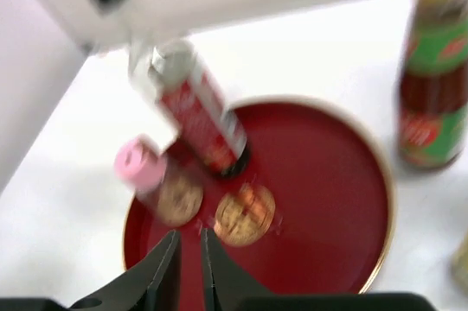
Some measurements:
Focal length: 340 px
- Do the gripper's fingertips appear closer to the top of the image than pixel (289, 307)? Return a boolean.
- true
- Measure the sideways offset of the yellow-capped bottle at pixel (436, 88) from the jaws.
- right 17 cm
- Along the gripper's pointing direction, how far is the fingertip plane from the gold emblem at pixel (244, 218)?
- 14 cm
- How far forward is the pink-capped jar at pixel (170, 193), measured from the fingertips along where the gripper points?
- 16 cm
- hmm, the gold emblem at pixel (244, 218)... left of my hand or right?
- right
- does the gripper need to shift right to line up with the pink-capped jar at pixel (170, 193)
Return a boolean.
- false
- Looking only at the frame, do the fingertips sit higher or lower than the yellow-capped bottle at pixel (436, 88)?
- lower
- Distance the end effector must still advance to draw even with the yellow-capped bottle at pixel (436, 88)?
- 13 cm
